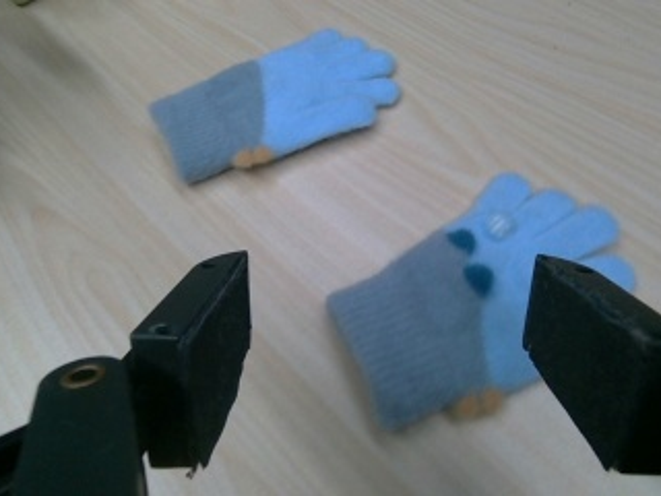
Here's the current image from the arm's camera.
[request] Point x=550, y=271: more than 40 millimetres from the lens or not?
a) Yes
b) No
[reply] a
[request] Quick one: depth of point x=447, y=335?
a) 77 millimetres
b) 16 millimetres
c) 35 millimetres
d) 169 millimetres
[reply] d
[request] Looking at this photo, is point x=91, y=222 or point x=564, y=375 farther from where the picture was taken?
a) point x=91, y=222
b) point x=564, y=375
[reply] a
[request] Between point x=447, y=335 and point x=550, y=271, what's the distance?
a) 41 millimetres
b) 186 millimetres
c) 87 millimetres
[reply] c
[request] depth check: point x=451, y=401 beyond point x=207, y=240?
a) No
b) Yes
[reply] a
